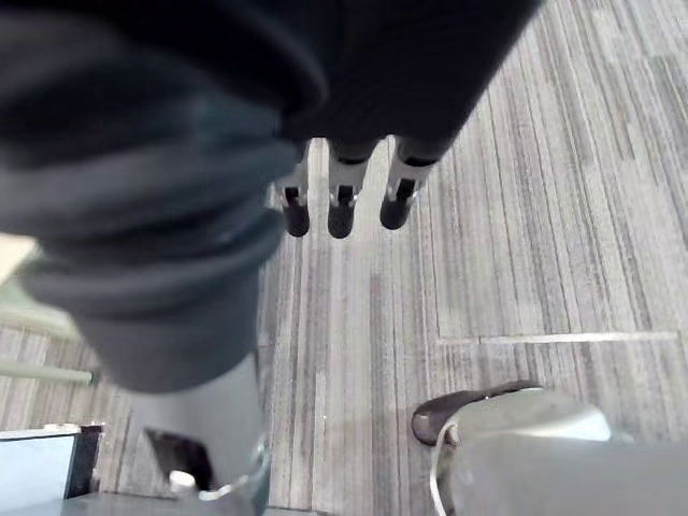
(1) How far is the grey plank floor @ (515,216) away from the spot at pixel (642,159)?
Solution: 7.8 inches
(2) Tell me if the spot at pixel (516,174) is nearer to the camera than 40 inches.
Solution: yes
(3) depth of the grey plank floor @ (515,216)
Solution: 20.7 inches
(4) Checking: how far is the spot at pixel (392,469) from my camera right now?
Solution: 18.8 inches
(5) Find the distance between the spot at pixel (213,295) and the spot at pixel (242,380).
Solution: 1.0 inches
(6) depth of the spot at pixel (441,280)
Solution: 21.1 inches
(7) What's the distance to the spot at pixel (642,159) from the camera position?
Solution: 19.2 inches
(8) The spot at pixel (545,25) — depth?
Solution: 23.8 inches
